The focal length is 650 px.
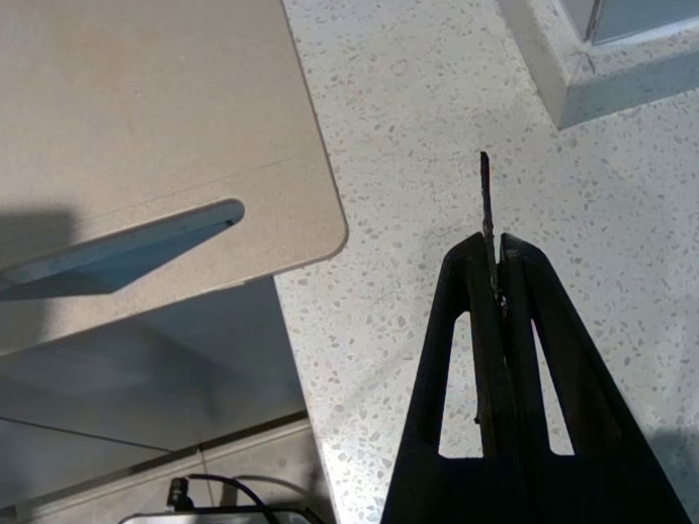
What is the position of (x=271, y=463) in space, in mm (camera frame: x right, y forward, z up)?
(-124, 1097, -331)

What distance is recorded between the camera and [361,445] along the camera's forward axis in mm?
289

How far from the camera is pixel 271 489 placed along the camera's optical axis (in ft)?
3.53

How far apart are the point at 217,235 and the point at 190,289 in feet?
0.10

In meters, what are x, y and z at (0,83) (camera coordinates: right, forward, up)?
(-0.184, 0.380, 0.095)

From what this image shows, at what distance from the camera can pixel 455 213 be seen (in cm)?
32.1

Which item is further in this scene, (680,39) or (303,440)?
(303,440)

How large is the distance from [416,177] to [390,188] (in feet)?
0.05

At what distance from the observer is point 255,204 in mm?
338

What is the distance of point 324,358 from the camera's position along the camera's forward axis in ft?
1.00

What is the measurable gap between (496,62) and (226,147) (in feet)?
0.49

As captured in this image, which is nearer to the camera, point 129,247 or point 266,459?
point 129,247

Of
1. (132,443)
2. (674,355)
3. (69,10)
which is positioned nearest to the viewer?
(674,355)

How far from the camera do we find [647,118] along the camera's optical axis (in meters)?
0.33

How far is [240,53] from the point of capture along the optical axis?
1.216 feet

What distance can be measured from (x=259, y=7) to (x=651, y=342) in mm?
276

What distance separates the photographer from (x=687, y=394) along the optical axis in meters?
0.28

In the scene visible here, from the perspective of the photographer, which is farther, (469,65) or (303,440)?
(303,440)

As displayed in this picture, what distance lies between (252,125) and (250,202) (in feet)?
0.14

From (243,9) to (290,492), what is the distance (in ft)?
2.82

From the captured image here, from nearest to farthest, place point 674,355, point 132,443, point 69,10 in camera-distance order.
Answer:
point 674,355
point 69,10
point 132,443

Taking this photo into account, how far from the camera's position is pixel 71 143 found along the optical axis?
36.1 centimetres

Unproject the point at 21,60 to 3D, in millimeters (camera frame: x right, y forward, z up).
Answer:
(-175, 384, 109)
